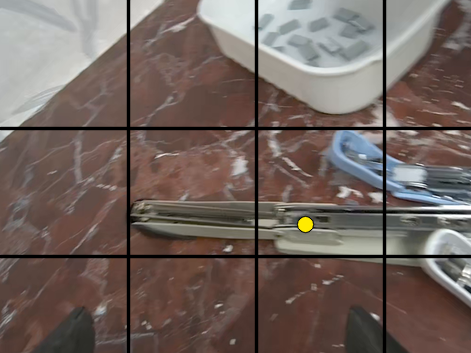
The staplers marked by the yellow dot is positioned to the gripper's right.
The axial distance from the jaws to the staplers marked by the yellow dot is 119 mm.
